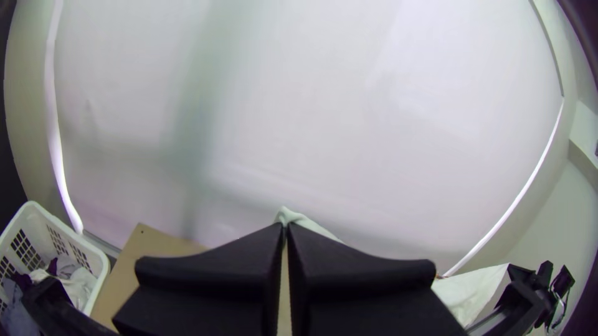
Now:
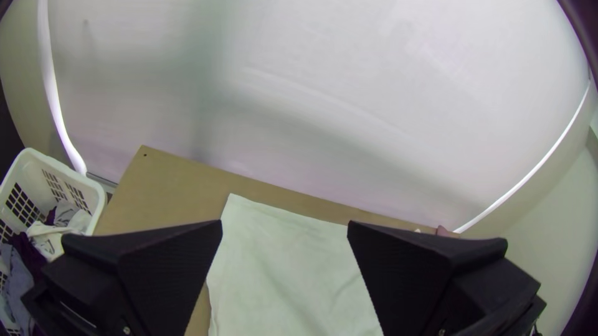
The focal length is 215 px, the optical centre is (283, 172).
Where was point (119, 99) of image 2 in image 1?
[118, 178]
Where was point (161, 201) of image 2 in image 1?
hidden
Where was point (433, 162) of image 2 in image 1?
[401, 228]
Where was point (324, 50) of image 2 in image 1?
[289, 151]
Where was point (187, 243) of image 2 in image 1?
on the gripper
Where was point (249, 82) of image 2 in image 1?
[228, 178]
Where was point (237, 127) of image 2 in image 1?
[220, 212]
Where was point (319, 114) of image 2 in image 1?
[289, 202]
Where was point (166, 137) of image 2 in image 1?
[160, 216]
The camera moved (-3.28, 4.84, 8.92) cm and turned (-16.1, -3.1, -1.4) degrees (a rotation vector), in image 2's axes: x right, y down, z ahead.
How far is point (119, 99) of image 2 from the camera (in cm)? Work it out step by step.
Match in image 1: (118, 178)
Lens distortion: too large to triangulate
Depth ≈ 38.3 cm
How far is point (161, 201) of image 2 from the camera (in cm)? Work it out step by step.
Match in image 1: hidden, so can't triangulate
Depth ≈ 37.0 cm
